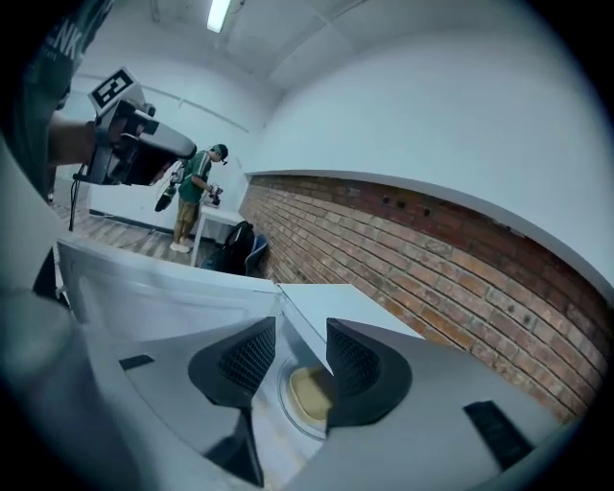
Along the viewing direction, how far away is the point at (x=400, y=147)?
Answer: Somewhere near 47.5 centimetres.
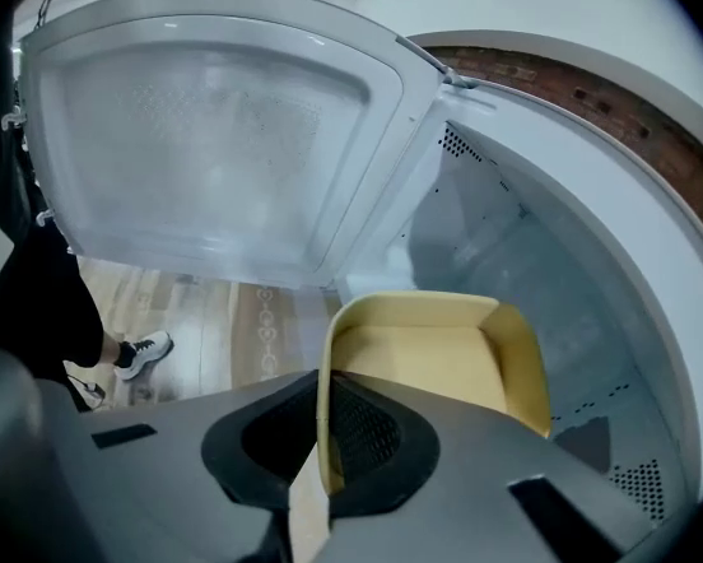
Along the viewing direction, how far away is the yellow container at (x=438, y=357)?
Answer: Somewhere near 14.8 centimetres.
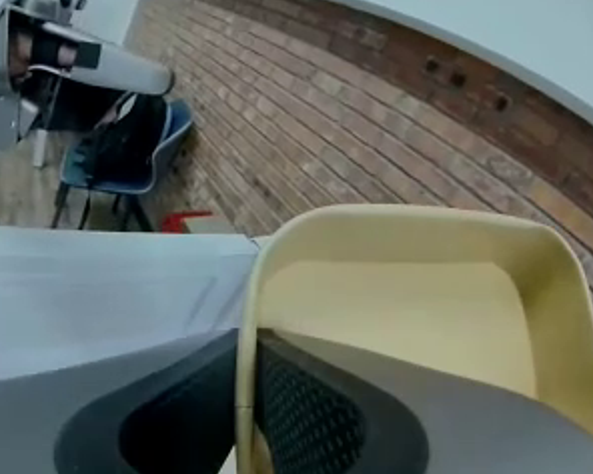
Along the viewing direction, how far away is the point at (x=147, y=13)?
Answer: Somewhere near 157.5 centimetres.
